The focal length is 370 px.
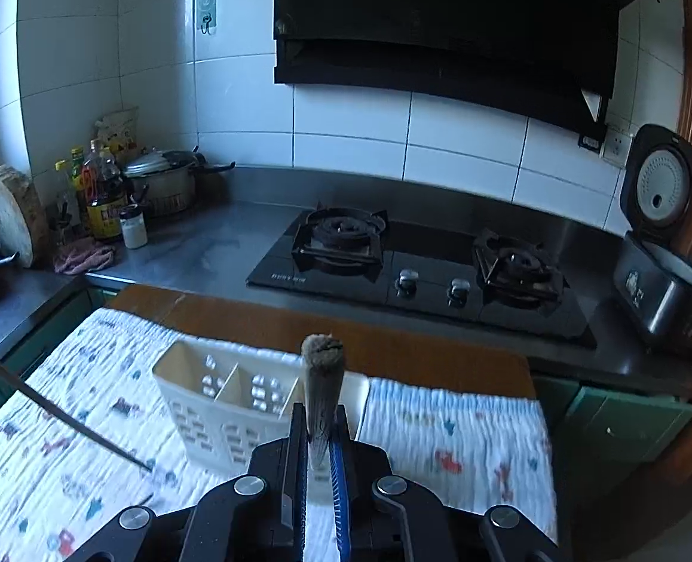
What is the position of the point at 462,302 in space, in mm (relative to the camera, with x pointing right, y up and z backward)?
(239, -40, -726)

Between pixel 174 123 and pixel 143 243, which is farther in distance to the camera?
pixel 174 123

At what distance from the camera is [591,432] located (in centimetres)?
61.7

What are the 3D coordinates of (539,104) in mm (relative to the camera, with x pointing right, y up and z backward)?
(507, 469, -781)

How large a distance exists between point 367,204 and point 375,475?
101.5cm

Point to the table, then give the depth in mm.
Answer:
[254, 324], 594 mm

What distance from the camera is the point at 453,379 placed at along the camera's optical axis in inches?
20.41

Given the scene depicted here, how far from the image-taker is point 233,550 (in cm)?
5.5

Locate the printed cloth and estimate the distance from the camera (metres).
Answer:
(27, 490), 0.264 metres

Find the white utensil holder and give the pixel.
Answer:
(219, 401)

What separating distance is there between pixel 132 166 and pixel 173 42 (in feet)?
1.466

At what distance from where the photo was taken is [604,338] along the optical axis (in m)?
0.661

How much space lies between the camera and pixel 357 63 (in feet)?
2.744

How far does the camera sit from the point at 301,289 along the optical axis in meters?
0.714

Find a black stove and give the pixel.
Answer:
(409,270)

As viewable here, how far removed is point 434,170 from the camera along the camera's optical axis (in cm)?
99.9

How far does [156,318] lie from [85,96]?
0.886 metres

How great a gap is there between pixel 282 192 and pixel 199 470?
885 mm

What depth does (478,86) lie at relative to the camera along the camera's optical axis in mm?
803

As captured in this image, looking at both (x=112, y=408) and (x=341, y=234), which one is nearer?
(x=112, y=408)

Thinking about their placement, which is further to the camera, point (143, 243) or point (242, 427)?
point (143, 243)
